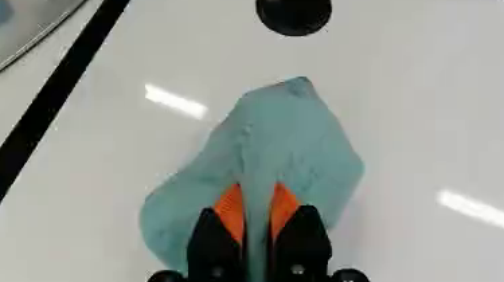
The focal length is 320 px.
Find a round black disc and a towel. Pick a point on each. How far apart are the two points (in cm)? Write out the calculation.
Round black disc: pixel (293, 6), depth ≈ 36.8 cm
Towel: pixel (282, 144), depth ≈ 17.0 cm
Offset across the image ≈ 16.1 cm
Depth offset = 36.8 − 17.0 = 19.8 cm
Straight-line distance = √(offset across the image² + depth offset²) = √(16.1² + 19.8²) = 25.5 cm
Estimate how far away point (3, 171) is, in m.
0.341
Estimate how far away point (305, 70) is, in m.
0.336
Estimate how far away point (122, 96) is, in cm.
32.4
